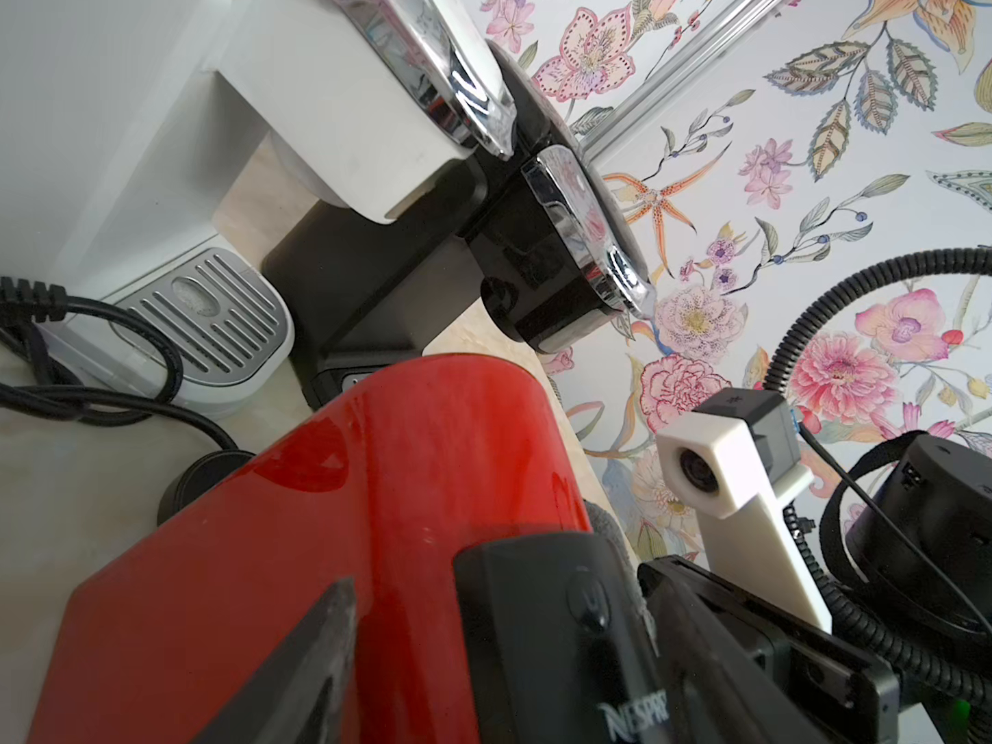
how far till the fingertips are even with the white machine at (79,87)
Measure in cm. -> approximately 12.7 centimeters
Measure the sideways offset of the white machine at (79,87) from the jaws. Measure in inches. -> left: 6.2 inches
